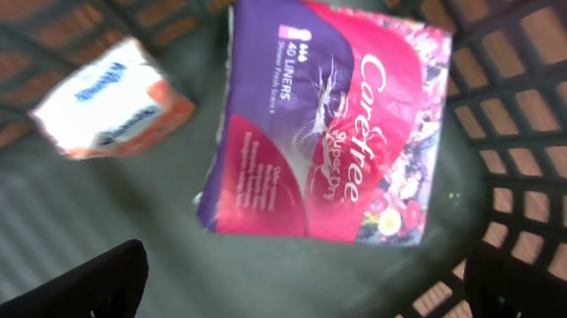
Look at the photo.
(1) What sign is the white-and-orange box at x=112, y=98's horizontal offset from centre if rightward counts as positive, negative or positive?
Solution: negative
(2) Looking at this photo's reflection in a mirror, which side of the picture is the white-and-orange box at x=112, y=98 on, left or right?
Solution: right
